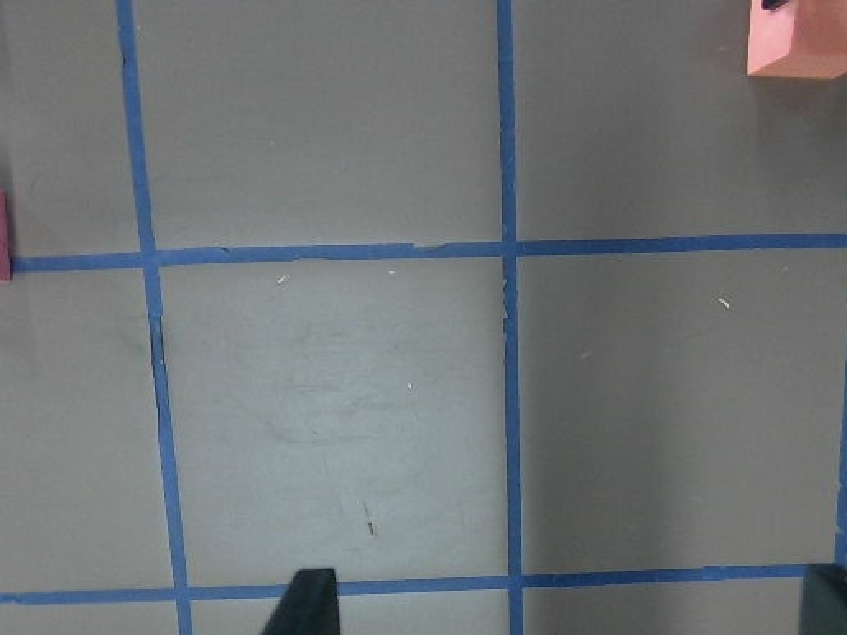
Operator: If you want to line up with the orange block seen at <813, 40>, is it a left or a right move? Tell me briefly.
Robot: To line up with the orange block seen at <813, 40>, the gripper must shift right.
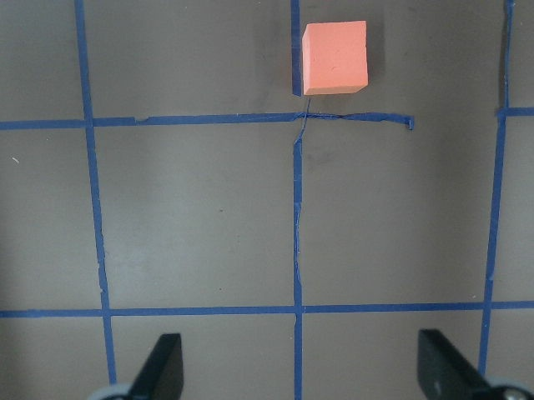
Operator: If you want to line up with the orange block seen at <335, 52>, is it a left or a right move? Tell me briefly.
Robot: To line up with the orange block seen at <335, 52>, the gripper must shift right.
